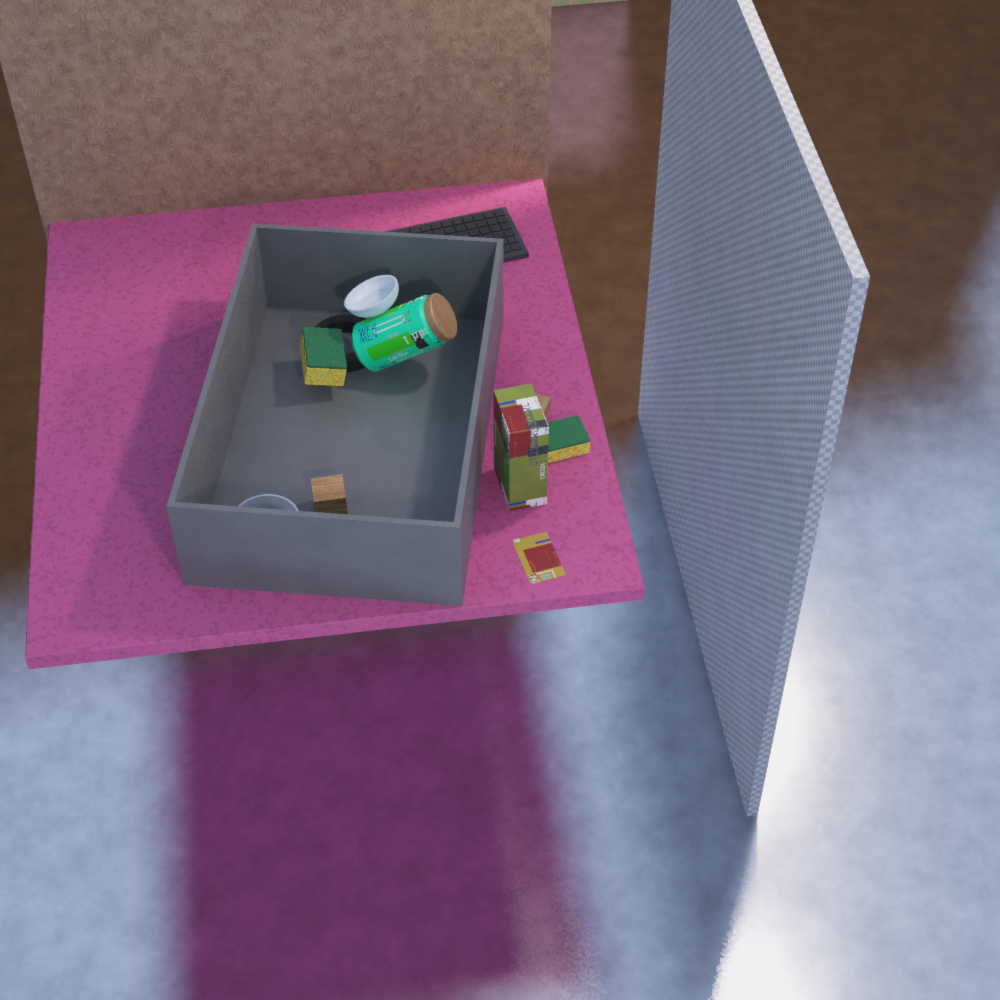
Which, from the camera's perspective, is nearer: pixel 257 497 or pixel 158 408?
pixel 257 497

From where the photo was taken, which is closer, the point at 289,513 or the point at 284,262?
the point at 289,513

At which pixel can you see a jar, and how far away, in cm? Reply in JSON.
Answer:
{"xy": [404, 332], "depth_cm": 261.7}

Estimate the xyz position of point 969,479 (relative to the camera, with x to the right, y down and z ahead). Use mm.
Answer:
(949, -41, 3452)

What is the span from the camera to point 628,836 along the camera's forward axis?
2.911m

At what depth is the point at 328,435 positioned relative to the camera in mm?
2629

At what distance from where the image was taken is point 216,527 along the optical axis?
233.4 cm

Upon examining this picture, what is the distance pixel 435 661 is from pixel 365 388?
0.667 m

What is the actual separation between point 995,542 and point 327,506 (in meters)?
1.491

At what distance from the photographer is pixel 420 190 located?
9.944ft

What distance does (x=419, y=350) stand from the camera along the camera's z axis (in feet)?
8.653

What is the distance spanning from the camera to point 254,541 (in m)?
2.349

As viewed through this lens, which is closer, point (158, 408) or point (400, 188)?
point (158, 408)

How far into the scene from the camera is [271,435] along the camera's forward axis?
2.630 metres

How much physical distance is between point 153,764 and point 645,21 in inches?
99.50

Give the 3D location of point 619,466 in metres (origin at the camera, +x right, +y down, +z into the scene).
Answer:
(0.244, -0.068, 3.480)

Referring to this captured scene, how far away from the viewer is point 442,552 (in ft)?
7.633

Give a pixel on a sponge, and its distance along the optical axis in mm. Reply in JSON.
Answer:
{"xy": [567, 438], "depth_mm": 2585}

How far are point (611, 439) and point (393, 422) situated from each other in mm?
967
